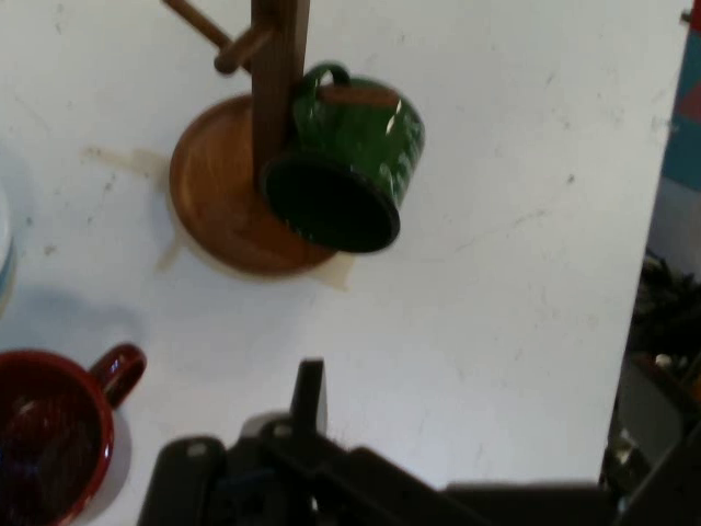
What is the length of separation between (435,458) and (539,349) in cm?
11.3

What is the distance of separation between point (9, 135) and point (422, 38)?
34.2 cm

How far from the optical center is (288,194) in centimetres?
42.3

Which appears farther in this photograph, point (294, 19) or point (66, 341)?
point (66, 341)

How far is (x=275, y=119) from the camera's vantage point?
15.08 inches

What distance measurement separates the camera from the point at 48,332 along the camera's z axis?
1.481ft

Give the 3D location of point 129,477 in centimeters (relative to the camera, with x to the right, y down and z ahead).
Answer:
(-14.1, 13.7, 42.4)

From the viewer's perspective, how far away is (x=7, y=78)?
0.52m

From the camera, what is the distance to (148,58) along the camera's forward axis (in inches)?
21.22

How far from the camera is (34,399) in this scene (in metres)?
0.43

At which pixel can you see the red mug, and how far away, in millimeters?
[49,438], 425 millimeters

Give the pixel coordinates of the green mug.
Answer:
[352, 153]

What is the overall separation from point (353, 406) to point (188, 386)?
0.369ft

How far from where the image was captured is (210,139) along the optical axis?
0.50 meters

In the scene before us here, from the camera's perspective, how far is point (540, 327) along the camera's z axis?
494mm

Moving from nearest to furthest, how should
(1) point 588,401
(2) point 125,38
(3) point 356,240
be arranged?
(3) point 356,240
(1) point 588,401
(2) point 125,38

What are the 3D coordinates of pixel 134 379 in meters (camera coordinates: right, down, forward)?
(-0.138, 0.075, 0.424)

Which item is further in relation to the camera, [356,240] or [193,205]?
[193,205]

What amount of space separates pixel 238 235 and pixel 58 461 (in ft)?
0.61
